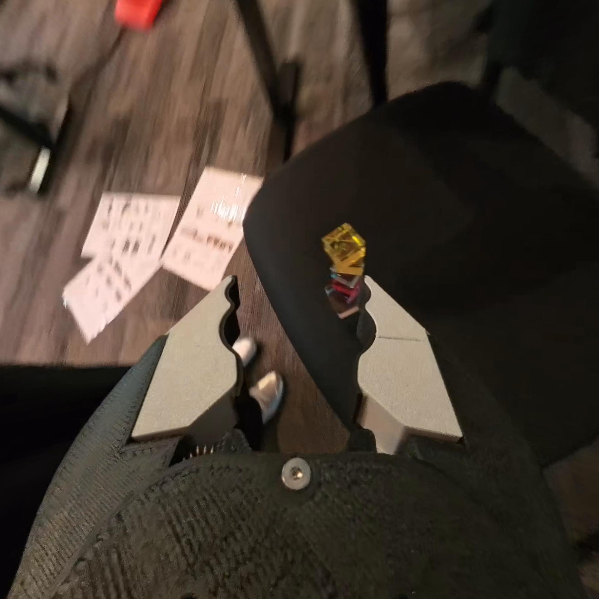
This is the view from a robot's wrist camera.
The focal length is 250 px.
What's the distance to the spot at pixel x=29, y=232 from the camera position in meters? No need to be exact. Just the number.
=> 1.23
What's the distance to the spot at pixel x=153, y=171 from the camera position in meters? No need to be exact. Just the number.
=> 1.14
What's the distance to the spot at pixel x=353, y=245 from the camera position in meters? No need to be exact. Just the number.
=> 0.24
